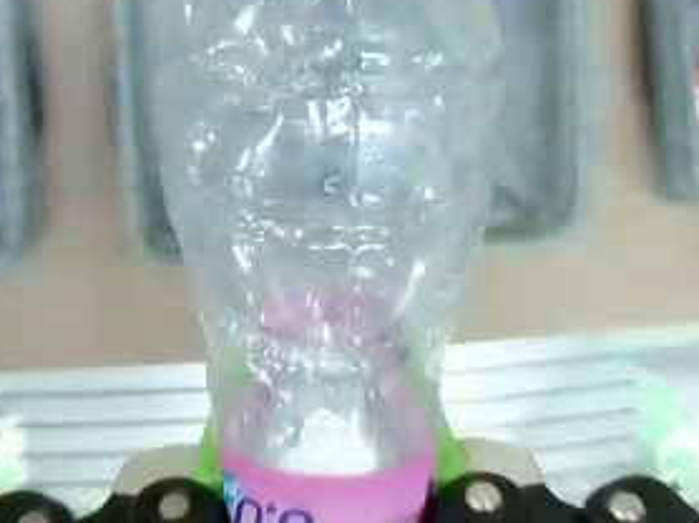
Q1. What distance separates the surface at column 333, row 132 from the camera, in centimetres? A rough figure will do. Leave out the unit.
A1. 10

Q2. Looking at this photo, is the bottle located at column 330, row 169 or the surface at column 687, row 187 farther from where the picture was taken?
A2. surface at column 687, row 187

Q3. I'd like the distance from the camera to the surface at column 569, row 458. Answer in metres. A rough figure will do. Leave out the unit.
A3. 0.87

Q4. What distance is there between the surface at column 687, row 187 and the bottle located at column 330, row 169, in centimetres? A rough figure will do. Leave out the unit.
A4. 54

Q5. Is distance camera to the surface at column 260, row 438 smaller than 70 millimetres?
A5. no

